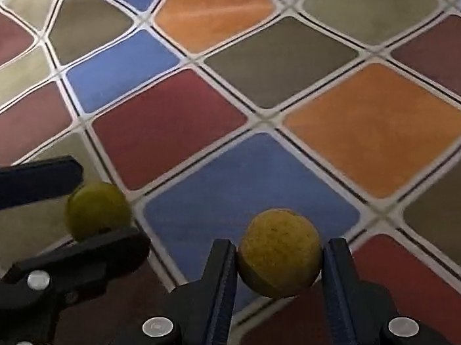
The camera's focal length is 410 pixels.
Input: If the image is rotated 180 degrees, which side of the brownish-yellow rough round fruit at (x=278, y=257) does the yellow fruit at (x=96, y=206) end up on: left or right?
Output: right
Input: If the yellow fruit at (x=96, y=206) is the target, which direction of camera turn would worsen the aim, left or right?
Output: right
